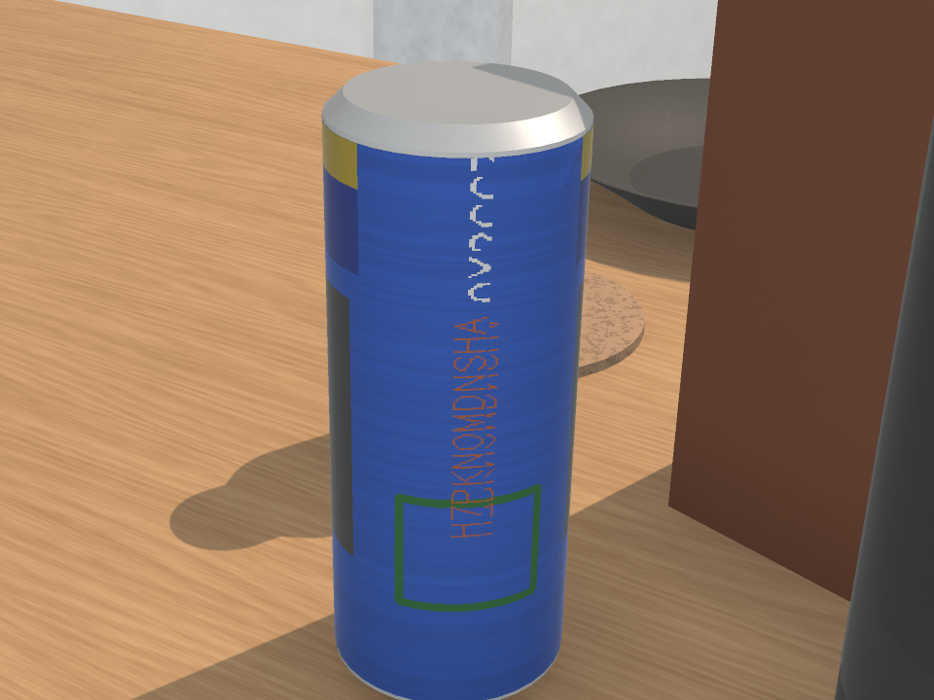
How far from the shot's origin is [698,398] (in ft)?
1.22

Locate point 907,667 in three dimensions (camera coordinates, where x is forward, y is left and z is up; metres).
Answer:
(0.232, -0.072, -0.052)

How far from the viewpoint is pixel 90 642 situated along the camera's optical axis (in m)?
0.33

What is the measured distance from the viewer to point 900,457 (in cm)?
22.9

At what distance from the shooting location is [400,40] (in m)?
2.98

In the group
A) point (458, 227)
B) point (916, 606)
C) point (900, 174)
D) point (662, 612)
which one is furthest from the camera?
point (662, 612)

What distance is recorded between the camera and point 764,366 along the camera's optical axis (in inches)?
13.80

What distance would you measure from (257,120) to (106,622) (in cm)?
41.3

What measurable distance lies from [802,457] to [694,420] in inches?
1.34

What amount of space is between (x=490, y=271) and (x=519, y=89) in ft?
0.13

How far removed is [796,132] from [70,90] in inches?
20.46

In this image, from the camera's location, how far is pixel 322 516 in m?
0.38

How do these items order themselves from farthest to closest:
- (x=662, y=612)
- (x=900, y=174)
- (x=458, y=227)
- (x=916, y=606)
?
1. (x=662, y=612)
2. (x=900, y=174)
3. (x=458, y=227)
4. (x=916, y=606)

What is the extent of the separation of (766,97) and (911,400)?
12.3 centimetres

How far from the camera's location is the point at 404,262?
10.36 inches

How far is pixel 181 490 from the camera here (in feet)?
1.29

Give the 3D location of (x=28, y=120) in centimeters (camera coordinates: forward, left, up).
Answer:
(70.0, 21.8, 11.4)

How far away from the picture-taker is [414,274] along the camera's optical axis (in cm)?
26.3

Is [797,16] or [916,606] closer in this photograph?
[916,606]

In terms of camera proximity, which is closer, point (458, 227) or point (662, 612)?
point (458, 227)

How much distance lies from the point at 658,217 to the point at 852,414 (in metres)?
0.27

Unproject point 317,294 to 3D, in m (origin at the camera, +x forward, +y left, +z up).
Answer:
(0.516, 0.055, 0.020)
